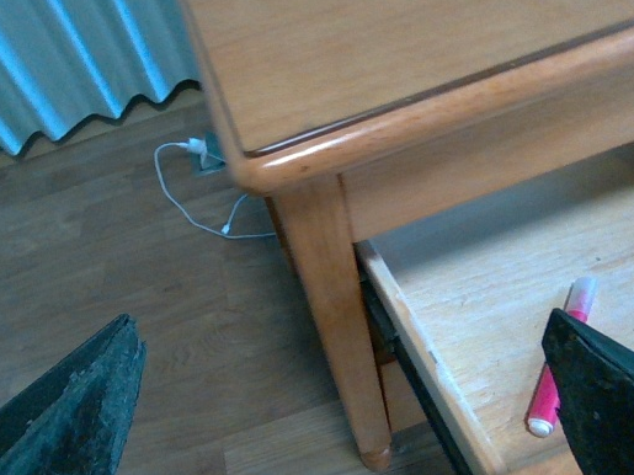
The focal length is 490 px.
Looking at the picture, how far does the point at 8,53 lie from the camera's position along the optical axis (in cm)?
124.3

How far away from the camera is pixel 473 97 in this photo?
0.260 m

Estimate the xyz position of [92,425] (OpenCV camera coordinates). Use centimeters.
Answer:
(-3.7, 3.1, 8.0)

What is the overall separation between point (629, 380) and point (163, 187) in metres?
1.190

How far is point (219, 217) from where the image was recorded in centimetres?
106.6

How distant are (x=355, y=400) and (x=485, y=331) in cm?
14.5

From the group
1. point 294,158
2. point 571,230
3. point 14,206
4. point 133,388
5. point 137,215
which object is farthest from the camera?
point 14,206

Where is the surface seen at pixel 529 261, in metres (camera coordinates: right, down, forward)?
(0.181, 0.020, 0.429)

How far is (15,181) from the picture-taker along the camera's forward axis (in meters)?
1.359

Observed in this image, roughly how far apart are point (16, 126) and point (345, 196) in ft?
4.783

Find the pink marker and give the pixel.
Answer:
(544,403)

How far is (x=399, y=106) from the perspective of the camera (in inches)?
10.34

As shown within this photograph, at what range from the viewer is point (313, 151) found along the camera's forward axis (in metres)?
0.255

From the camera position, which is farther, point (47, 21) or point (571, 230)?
point (47, 21)

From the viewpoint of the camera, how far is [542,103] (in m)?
0.286

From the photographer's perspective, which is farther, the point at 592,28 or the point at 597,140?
the point at 597,140

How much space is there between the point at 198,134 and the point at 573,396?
1.339 m

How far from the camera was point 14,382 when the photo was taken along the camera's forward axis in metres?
0.850
